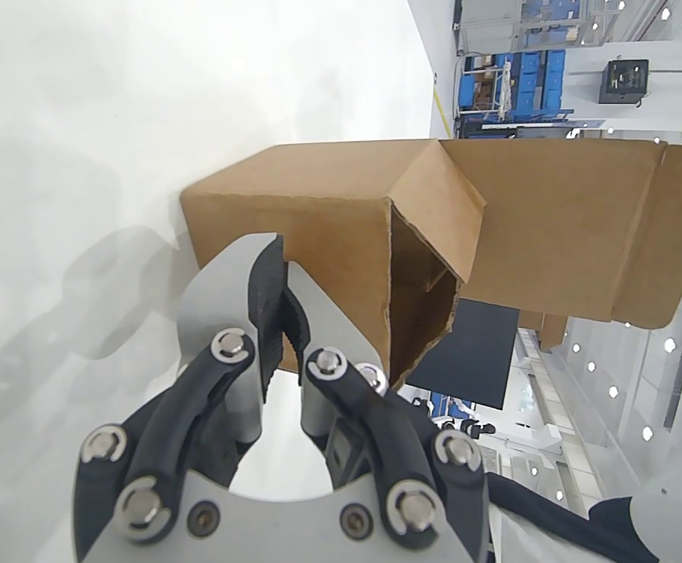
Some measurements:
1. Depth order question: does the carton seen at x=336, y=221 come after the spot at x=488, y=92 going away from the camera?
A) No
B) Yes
A
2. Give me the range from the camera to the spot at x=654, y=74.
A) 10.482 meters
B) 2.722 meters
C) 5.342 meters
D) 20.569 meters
C
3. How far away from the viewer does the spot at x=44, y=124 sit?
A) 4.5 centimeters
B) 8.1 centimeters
B
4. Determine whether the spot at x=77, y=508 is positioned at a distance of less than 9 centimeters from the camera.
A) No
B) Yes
B
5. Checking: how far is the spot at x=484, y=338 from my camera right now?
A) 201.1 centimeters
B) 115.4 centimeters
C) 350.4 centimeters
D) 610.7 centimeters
B
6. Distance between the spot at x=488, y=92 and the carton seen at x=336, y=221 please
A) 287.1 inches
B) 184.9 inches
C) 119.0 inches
A
